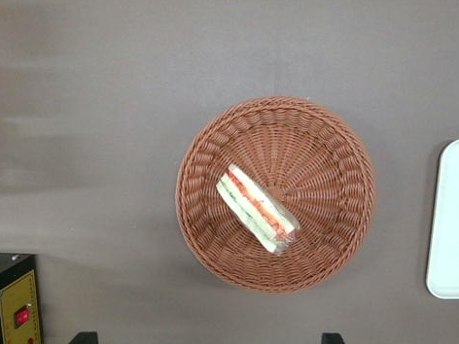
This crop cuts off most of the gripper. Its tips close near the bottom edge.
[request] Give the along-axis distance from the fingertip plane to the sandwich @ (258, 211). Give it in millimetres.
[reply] 358 mm
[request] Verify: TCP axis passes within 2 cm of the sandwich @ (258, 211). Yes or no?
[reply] no
